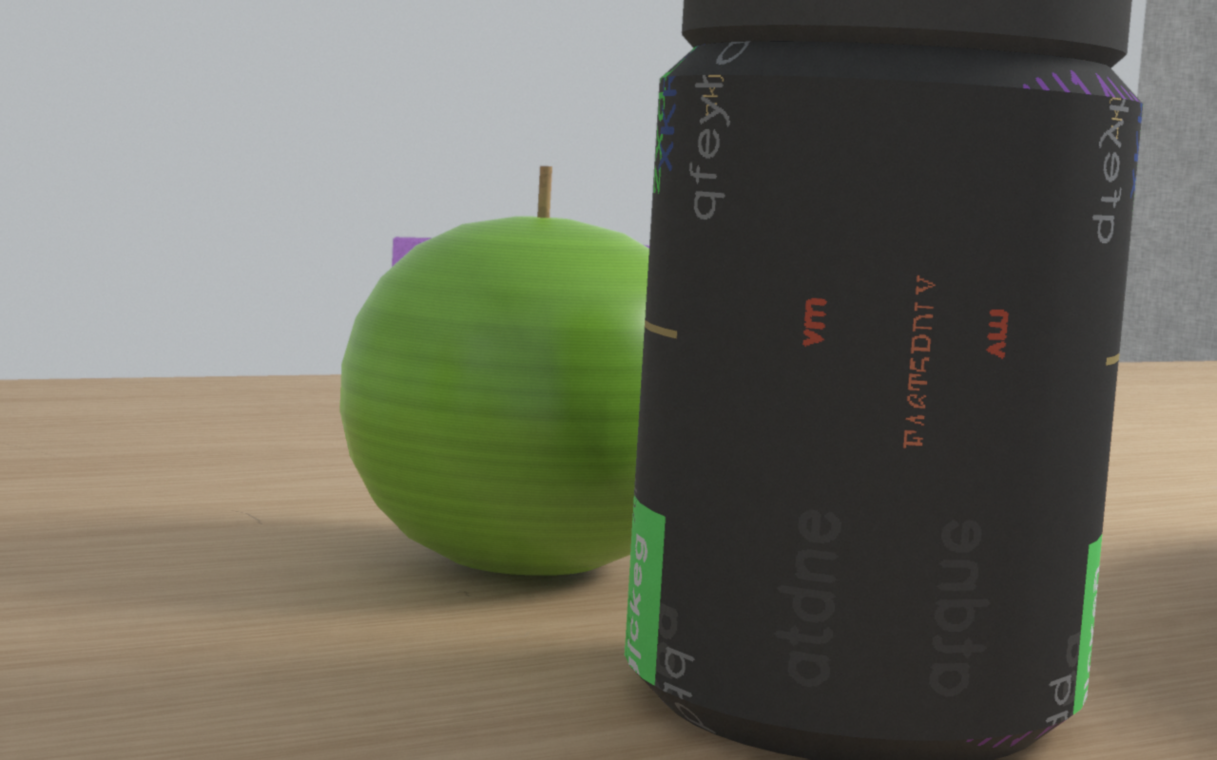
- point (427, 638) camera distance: 29.9 cm
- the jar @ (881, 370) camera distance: 23.5 cm
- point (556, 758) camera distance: 24.3 cm
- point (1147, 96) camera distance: 217.7 cm
